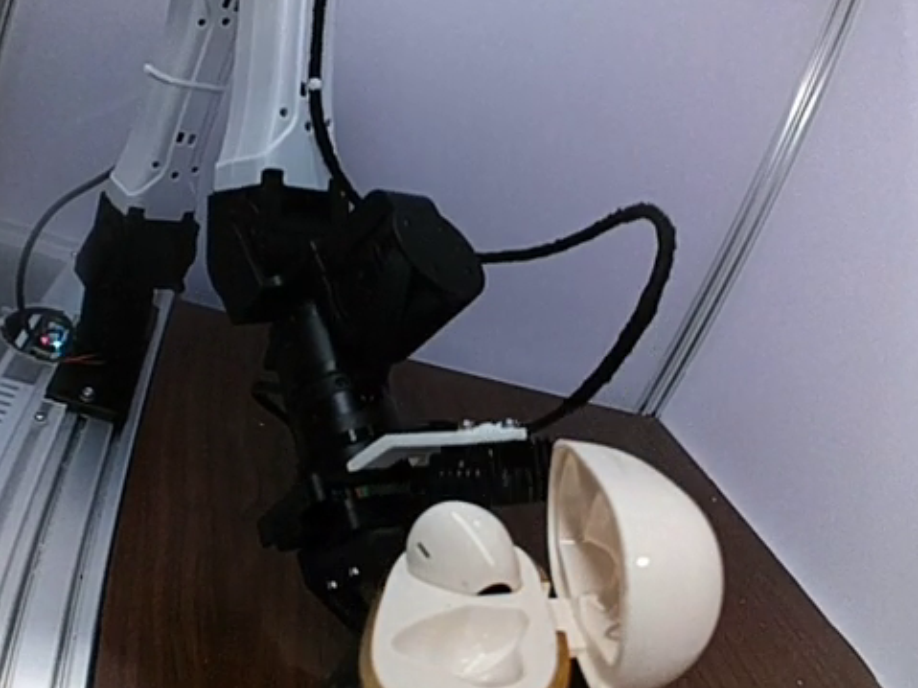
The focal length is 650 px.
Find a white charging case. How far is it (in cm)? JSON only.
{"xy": [464, 671], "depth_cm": 6.6}
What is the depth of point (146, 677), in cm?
28.2
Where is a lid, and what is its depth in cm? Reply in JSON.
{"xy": [635, 554], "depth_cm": 6.8}
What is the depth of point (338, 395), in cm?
31.0
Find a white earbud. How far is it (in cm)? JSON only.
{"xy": [460, 550], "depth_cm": 8.2}
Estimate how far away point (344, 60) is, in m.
0.67
